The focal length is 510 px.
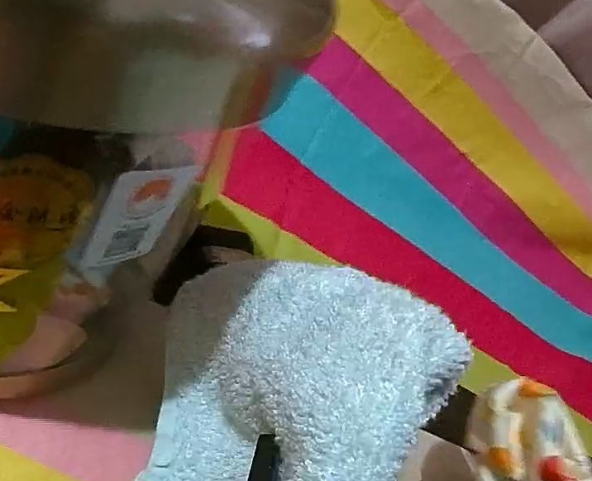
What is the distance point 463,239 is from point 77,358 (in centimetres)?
33.1

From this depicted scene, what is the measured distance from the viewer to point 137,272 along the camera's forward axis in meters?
0.131

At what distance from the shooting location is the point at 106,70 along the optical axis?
72mm

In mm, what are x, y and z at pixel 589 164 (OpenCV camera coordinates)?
(275, -81, 421)

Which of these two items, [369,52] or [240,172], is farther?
[369,52]

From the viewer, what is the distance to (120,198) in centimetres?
9.5

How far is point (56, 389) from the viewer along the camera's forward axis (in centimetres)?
15.4

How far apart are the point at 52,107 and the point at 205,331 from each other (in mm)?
76

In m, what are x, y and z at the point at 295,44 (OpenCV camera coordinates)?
(0.000, -0.040, 0.097)

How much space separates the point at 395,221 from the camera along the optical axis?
366mm

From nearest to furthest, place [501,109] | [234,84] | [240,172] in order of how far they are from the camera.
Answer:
[234,84], [240,172], [501,109]

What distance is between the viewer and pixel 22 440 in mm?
137

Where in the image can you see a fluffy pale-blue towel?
[334,373]

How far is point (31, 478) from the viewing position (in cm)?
13.0

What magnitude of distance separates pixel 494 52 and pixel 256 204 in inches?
9.73

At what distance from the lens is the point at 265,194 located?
0.297 m

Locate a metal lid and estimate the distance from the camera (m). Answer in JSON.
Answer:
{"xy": [36, 100], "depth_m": 0.070}

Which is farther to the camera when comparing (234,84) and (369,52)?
(369,52)

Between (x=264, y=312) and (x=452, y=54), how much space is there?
332mm
